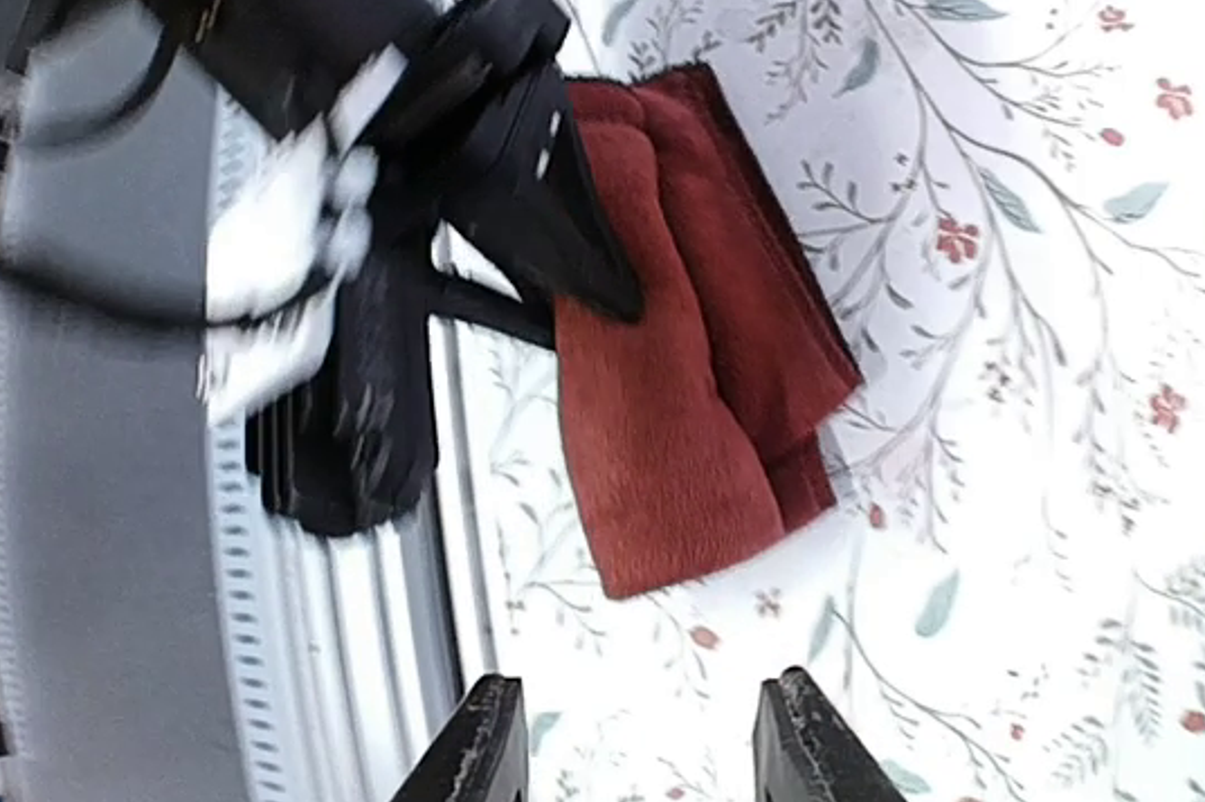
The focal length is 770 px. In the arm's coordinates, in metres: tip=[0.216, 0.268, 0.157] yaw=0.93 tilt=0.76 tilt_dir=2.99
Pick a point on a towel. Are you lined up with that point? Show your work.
Towel: pixel (695, 407)
Where the gripper would land if lowered vertically: (833, 565)
Error right in the picture ≈ -0.030 m
Error up in the picture ≈ 0.051 m
Picture right, in the arm's axes = (cos(yaw), sin(yaw)) = (cos(0.93), sin(0.93)) = (0.598, 0.802)
Picture up, in the arm's axes = (-sin(yaw), cos(yaw)) = (-0.802, 0.598)
Move = error right * picture right + error up * picture up = -0.030 * (0.598, 0.802) + 0.051 * (-0.802, 0.598) = (-0.059, 0.006) m
Target = tip + move = (0.216, 0.268) + (-0.059, 0.006) = (0.157, 0.274) m
Length of the move = sqrt((-0.059)^2 + 0.006^2) = 0.059 m
Lined up (within 0.02 m)? 0.059 >= 0.02, so no
